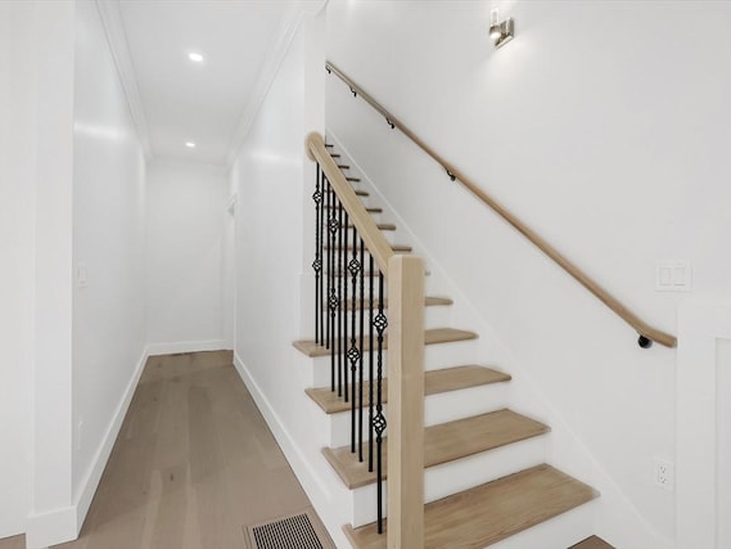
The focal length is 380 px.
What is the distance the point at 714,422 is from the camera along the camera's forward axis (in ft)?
4.38

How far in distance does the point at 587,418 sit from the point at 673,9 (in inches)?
67.1

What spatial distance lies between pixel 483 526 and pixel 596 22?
2171mm

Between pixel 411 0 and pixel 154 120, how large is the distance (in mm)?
2891

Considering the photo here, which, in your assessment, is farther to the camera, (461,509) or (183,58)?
(183,58)

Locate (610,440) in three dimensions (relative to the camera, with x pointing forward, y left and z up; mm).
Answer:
(1668, -1078, -728)

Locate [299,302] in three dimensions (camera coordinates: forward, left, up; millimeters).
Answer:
(2151, 371, -160)

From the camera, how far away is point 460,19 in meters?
2.48

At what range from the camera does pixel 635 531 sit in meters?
1.55

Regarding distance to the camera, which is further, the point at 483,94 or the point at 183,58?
the point at 183,58

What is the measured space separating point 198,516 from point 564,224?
89.4 inches

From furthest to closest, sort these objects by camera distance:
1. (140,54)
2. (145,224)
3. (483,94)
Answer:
(145,224) → (140,54) → (483,94)

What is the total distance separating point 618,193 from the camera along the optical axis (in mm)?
1636

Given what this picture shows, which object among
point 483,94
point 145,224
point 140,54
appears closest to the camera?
point 483,94

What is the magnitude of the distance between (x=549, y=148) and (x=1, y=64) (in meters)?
2.55

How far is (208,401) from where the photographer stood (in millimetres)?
3410

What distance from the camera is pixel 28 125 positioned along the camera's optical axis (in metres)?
1.70

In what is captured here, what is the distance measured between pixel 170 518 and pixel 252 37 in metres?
2.92

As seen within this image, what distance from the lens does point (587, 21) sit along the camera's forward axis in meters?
1.73

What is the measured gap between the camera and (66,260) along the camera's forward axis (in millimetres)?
1694

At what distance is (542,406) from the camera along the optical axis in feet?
6.39

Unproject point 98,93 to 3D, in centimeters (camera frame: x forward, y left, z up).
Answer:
(224, 157, 107)

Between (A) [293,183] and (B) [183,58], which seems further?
(B) [183,58]
